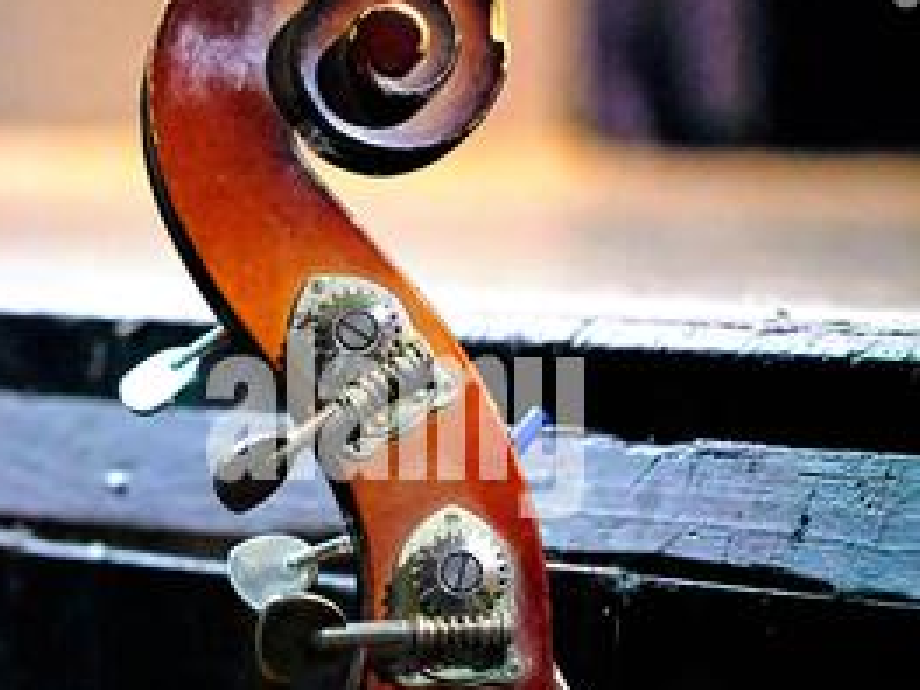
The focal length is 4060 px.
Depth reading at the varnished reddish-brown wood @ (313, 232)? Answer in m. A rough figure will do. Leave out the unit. 1.4
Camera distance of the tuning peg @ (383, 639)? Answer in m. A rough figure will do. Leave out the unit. 1.4
